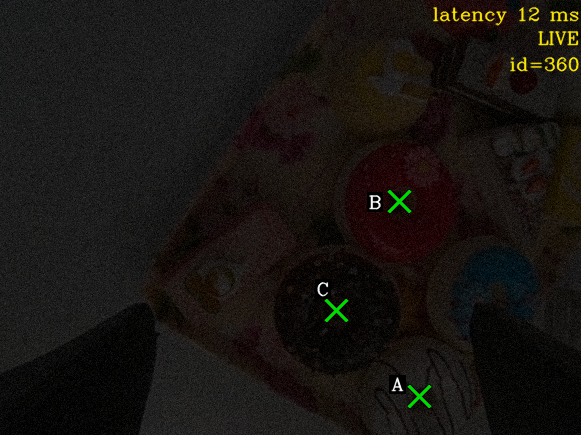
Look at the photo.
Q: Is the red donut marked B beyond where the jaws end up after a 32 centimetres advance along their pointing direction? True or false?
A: false
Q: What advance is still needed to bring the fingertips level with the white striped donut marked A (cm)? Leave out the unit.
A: 6.8
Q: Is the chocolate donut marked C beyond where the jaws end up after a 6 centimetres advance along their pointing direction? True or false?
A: true
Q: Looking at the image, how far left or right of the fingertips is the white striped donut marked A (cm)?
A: 6.2 right
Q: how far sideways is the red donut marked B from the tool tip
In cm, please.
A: 4.7 right
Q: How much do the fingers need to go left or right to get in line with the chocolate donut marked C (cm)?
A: 1.0 right
